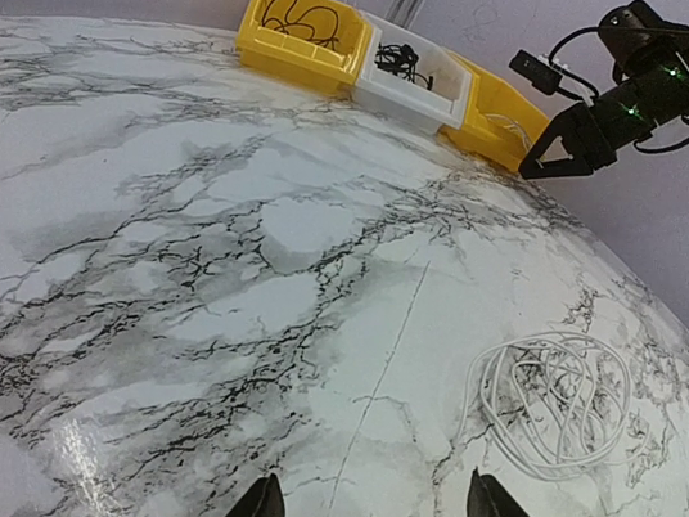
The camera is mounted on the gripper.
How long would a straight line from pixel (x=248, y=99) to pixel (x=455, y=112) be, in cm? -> 21.3
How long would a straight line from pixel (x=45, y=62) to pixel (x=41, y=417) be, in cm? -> 28.3
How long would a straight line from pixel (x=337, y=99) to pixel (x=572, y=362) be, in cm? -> 32.0
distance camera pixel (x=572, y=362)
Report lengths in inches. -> 9.3
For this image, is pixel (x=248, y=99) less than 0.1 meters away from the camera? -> no
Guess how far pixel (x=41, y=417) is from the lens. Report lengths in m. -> 0.103
